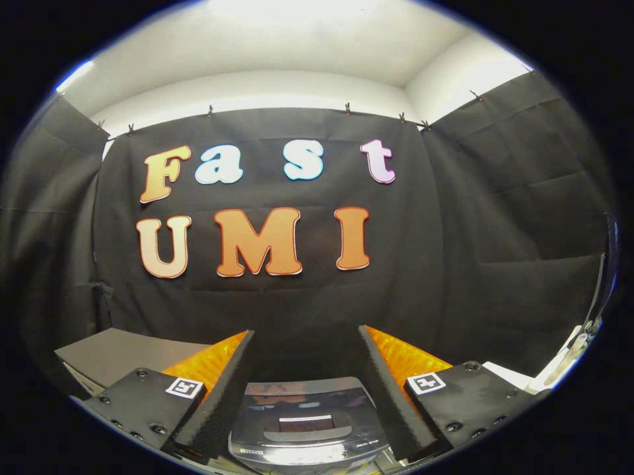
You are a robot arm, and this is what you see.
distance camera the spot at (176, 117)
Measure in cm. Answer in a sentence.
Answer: I'd estimate 90.0 cm.
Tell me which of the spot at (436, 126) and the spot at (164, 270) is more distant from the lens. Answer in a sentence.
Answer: The spot at (436, 126), it's more distant.
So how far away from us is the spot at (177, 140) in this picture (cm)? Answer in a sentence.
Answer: The camera is 82.9 cm from the spot at (177, 140).
